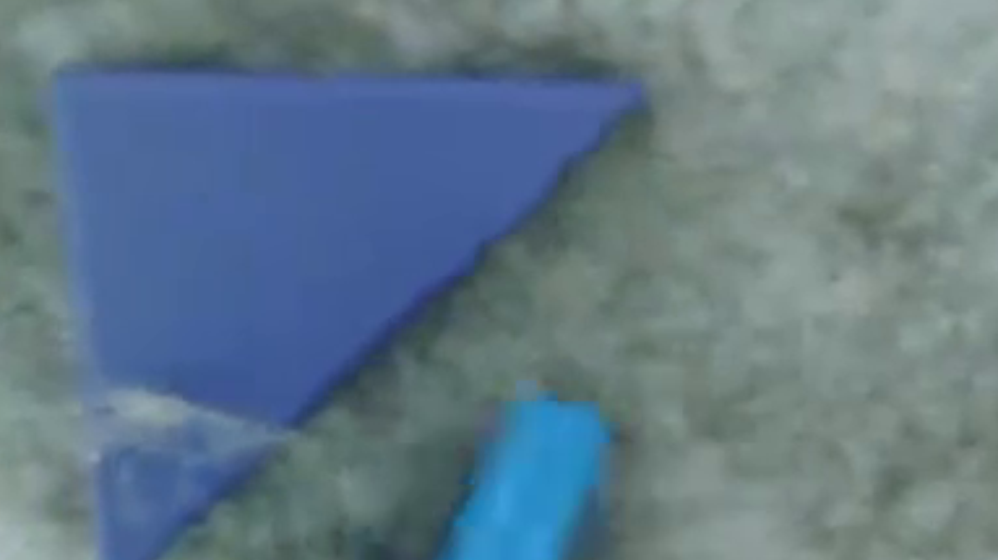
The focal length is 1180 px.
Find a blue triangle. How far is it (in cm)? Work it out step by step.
Location: (261, 220)
Edge pixels: (121, 68), (377, 345)
Size in pixels = sqrt((377 - 121)**2 + (345 - 68)**2) = 377 px
Physical size ~ 2.9 cm
Distance = focal length * physical size / size in pixels = 1180 * 2.9 / 377 = 9.1 cm
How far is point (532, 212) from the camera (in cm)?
10.2
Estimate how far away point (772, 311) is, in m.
0.108
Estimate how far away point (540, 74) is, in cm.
9.8
